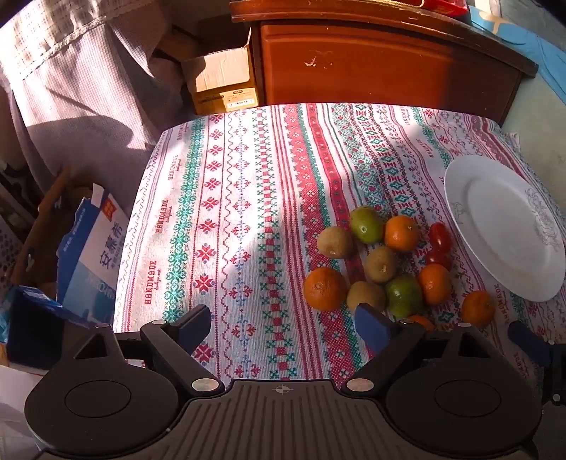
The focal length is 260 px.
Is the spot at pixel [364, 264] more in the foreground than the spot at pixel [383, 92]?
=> yes
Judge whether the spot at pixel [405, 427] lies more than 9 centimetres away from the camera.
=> no
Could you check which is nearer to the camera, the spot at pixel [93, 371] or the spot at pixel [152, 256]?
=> the spot at pixel [93, 371]
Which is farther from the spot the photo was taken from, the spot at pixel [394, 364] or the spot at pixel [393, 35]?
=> the spot at pixel [393, 35]
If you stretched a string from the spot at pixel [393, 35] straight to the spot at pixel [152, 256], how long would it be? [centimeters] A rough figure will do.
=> 39 centimetres
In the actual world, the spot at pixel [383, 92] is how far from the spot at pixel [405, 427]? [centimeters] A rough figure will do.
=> 40 centimetres
